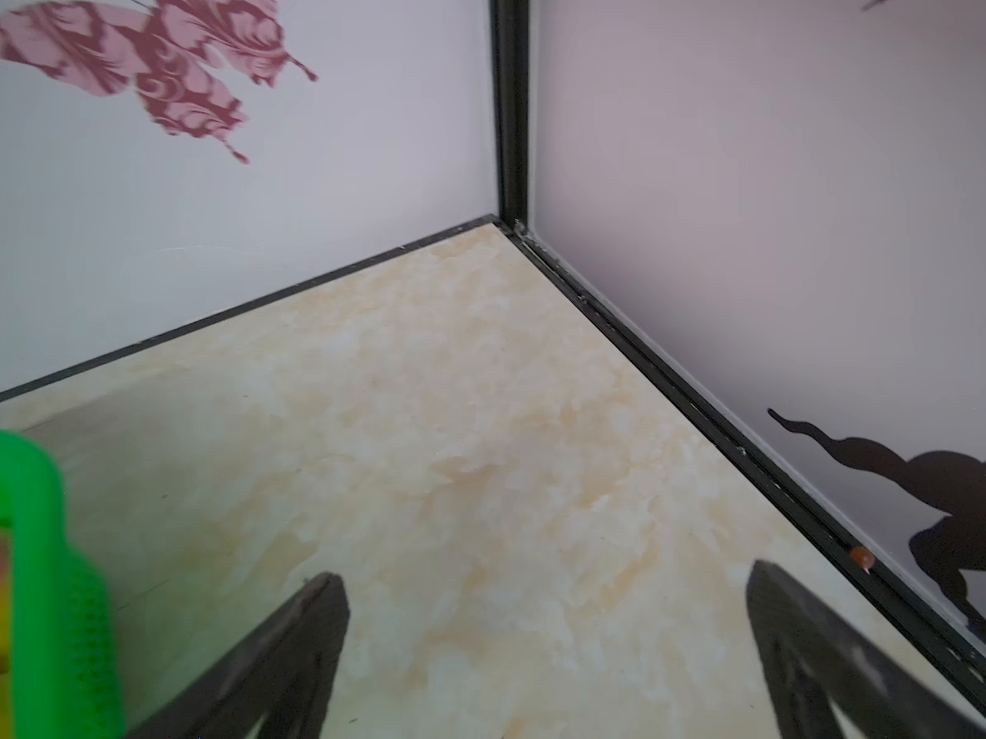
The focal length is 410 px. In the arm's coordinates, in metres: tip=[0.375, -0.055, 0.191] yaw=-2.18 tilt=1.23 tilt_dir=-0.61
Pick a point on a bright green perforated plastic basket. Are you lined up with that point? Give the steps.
Bright green perforated plastic basket: at (64, 701)
Spot straight below the gripper: (546, 701)
Offset right in the image ~ -0.204 m
Offset up in the image ~ -0.008 m
Image right, in the arm's axes = (cos(yaw), sin(yaw)) = (cos(-2.18), sin(-2.18)) = (-0.572, -0.820)
Image up, in the arm's axes = (-sin(yaw), cos(yaw)) = (0.820, -0.572)
Move = offset right * image right + offset up * image up = -0.204 * (-0.572, -0.820) + (-0.008) * (0.820, -0.572) = (0.110, 0.172) m
New position = tip + move = (0.375, -0.055) + (0.110, 0.172) = (0.485, 0.117) m
Distance to move = sqrt(0.110**2 + 0.172**2) = 0.204 m
Lined up (within 0.02 m)? 0.204 >= 0.02, so no
